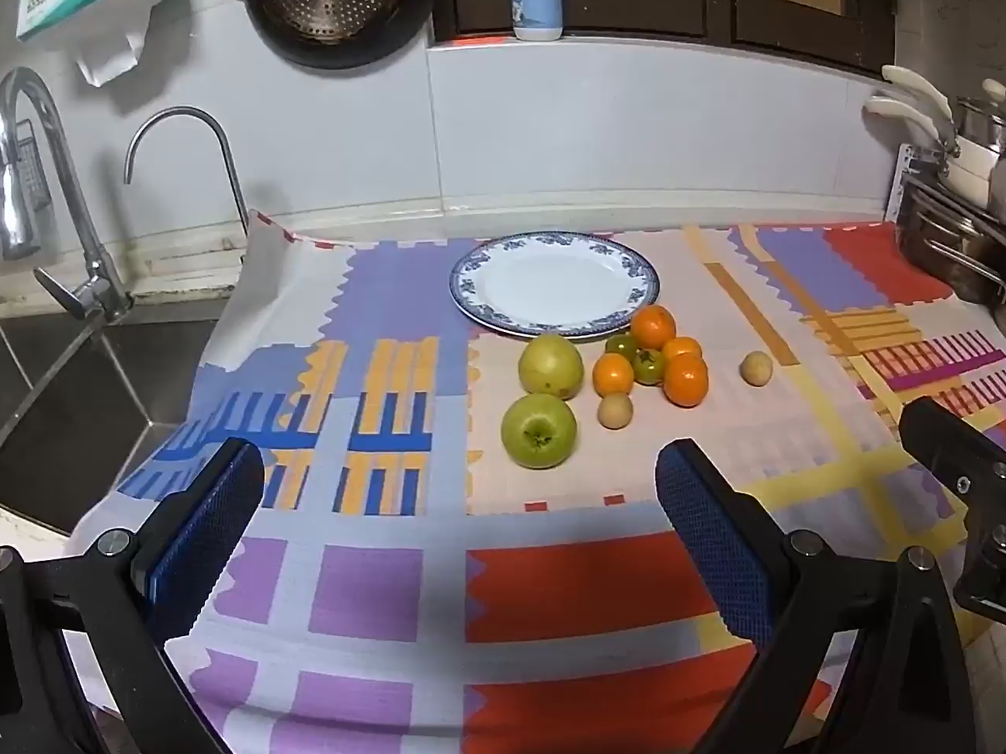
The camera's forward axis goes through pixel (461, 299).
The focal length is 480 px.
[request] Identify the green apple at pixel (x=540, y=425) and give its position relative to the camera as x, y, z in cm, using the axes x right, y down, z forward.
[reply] (5.1, 7.4, 28.8)
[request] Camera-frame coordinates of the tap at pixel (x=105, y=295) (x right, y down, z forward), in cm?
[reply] (-50.7, -1.6, 54.6)
